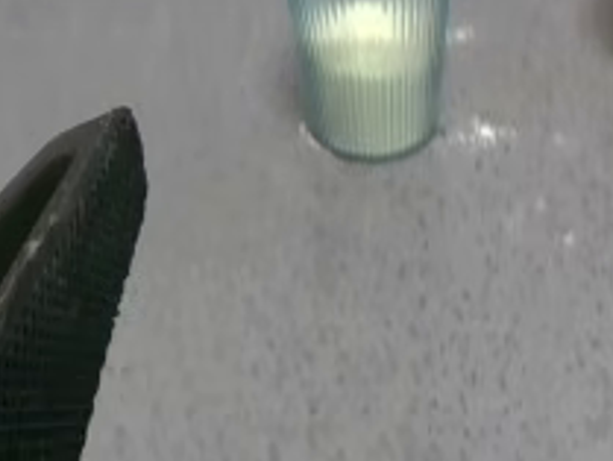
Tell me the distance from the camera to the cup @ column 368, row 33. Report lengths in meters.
0.446
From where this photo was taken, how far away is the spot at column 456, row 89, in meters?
0.542
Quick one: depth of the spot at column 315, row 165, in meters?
0.504
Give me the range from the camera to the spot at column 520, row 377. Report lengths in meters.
0.391
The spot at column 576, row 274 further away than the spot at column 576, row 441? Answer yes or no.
yes
